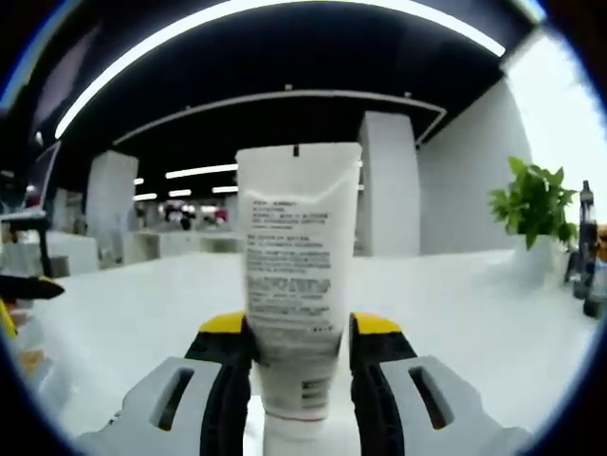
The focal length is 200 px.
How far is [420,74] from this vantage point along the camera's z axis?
158.6cm

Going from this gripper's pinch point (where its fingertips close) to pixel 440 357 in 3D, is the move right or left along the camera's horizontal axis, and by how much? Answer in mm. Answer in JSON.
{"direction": "right", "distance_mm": 151}

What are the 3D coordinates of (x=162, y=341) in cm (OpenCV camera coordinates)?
(-18.4, 15.1, 18.8)

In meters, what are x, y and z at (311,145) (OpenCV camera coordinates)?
(0.005, -0.039, 0.091)

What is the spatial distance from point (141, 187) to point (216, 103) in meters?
3.294

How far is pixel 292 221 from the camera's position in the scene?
0.279ft

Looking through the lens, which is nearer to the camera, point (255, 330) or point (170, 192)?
point (255, 330)

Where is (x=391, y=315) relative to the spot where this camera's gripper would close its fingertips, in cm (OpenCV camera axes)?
(14.2, 9.6, 17.1)

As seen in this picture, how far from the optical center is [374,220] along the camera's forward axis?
2.420m

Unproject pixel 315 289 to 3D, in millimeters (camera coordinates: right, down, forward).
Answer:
(6, 26, 82)

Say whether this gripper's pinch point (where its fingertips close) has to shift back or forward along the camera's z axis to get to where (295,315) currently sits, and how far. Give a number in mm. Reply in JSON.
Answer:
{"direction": "back", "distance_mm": 47}

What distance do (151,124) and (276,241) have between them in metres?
4.007

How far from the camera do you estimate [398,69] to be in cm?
162.6

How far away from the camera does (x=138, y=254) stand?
8.417 ft

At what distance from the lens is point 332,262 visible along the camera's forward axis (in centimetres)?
8.3

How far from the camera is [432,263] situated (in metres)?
0.712

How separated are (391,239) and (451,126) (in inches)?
77.71

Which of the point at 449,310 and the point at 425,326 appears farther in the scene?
the point at 449,310

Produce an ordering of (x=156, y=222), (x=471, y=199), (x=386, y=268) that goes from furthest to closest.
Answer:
1. (x=156, y=222)
2. (x=471, y=199)
3. (x=386, y=268)

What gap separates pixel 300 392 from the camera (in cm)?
7.8

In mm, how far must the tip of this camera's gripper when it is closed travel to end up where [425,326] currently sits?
234

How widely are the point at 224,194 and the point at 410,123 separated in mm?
4016

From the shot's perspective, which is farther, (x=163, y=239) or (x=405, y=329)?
(x=163, y=239)

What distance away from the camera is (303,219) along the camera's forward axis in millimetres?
85

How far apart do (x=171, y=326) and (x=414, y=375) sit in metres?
0.316

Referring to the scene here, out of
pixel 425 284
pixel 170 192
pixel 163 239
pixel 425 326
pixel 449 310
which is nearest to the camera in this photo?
pixel 425 326

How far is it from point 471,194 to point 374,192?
4.445 ft
